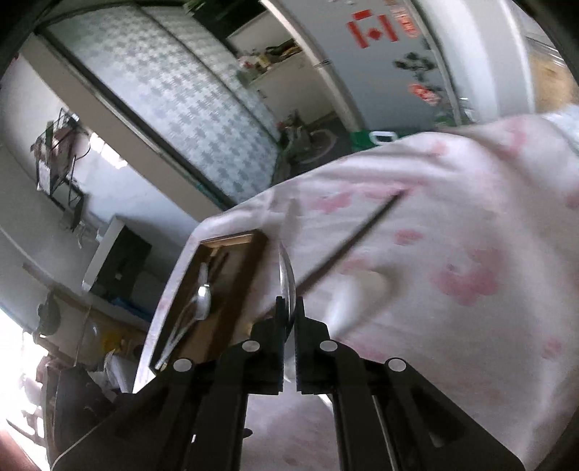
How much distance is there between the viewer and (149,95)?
749 mm

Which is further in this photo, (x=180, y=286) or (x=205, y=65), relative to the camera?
(x=205, y=65)

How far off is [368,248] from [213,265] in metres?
0.267

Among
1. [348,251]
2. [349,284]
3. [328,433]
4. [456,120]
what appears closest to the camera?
[328,433]

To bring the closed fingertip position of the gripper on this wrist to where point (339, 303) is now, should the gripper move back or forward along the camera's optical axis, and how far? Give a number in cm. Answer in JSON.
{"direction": "forward", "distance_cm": 8.0}

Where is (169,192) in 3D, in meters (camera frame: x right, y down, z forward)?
(-0.450, -0.196, 0.740)

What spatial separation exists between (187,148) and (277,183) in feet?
2.349

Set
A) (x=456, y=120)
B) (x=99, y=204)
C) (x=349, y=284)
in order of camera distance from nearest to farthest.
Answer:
(x=349, y=284) < (x=456, y=120) < (x=99, y=204)

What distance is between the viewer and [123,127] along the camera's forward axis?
0.583 metres

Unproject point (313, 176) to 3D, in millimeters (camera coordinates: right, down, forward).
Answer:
(43, -115, 364)

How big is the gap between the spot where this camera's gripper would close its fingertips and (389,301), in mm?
103

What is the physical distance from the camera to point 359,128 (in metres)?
0.698

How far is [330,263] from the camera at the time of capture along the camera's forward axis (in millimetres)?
244

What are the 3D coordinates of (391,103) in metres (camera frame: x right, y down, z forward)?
(0.351, -0.482, 0.591)

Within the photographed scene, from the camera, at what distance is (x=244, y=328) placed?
26.5 cm

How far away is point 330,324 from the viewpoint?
0.202 meters

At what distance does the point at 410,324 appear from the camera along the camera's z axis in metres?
0.156

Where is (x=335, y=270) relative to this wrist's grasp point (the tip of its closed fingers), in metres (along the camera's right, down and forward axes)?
(0.049, -0.009, 0.106)

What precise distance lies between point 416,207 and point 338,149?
1427 mm

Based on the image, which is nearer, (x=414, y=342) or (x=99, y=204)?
(x=414, y=342)

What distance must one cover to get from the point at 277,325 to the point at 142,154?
2.844ft

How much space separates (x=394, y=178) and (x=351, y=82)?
0.542 metres

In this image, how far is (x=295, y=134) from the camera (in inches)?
62.88

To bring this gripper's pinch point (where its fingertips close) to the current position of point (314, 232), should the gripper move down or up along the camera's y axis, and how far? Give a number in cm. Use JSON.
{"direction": "up", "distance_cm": 5.1}

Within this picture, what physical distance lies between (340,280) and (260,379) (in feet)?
0.555

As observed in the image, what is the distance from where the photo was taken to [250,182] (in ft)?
4.207
